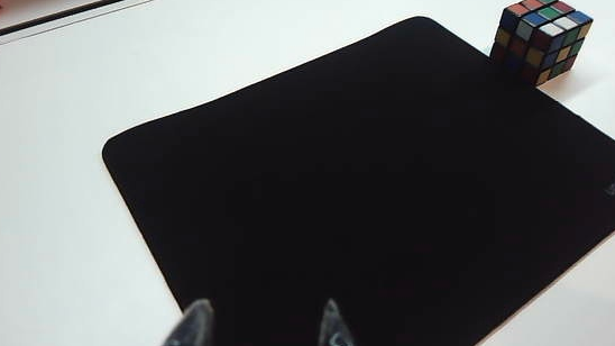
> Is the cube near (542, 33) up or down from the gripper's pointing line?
down
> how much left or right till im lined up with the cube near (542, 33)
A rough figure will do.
21 cm right
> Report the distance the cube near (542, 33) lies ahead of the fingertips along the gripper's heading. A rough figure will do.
37 cm
